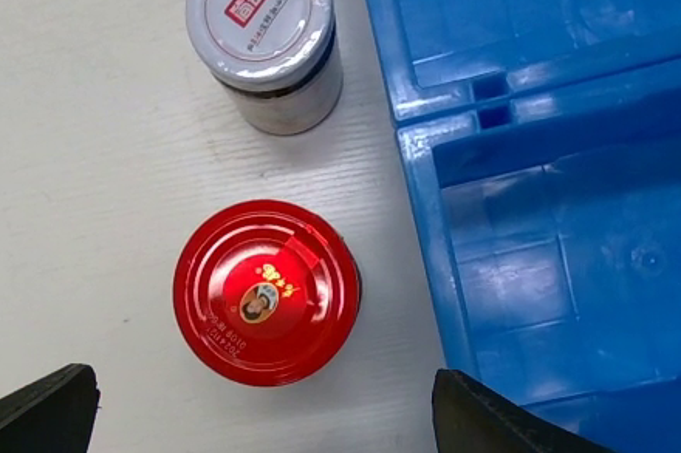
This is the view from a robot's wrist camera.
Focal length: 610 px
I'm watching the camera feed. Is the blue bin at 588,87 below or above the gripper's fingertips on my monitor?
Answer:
Above
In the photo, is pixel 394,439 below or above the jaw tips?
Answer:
Below
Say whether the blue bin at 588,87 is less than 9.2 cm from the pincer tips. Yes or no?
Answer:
No
